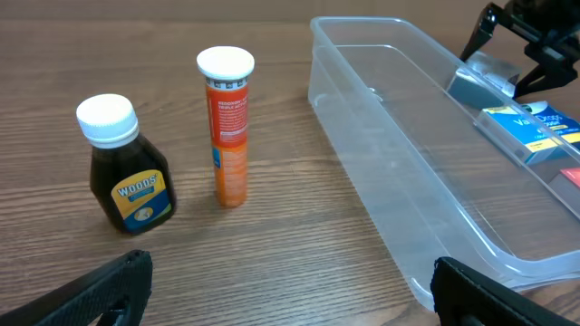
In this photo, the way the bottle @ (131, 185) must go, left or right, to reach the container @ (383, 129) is right.
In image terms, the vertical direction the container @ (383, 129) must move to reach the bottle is down.
